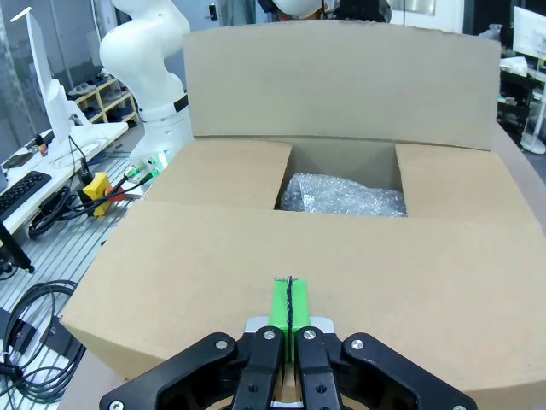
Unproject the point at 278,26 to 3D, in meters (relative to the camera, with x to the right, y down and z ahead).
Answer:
(0.015, -0.213, 0.311)

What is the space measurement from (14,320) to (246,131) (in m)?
0.583

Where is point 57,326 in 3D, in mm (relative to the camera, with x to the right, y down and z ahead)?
(-378, 204, 452)

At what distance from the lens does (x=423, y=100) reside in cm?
30.1

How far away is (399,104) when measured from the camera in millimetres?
313

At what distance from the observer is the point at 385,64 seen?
1.004 ft

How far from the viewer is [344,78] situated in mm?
327

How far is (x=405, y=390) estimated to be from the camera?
7.1 centimetres

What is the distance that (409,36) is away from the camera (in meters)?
0.279

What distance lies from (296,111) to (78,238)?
61.1cm

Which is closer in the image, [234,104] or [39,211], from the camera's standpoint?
[234,104]

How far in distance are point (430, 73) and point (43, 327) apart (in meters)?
0.727

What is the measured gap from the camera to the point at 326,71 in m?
0.331

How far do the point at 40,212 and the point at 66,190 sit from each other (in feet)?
0.339

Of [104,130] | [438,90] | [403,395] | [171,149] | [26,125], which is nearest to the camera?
[403,395]

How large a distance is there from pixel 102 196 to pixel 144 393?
71.6 cm

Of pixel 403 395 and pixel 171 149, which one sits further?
pixel 171 149

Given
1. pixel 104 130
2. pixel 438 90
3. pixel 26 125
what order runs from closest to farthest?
pixel 438 90, pixel 104 130, pixel 26 125

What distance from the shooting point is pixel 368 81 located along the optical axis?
318mm

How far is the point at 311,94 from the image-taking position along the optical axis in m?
0.347

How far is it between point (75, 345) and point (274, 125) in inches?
18.42

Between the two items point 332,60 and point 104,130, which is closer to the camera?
point 332,60

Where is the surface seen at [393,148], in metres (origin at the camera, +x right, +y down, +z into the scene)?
(0.155, -0.080, 0.351)
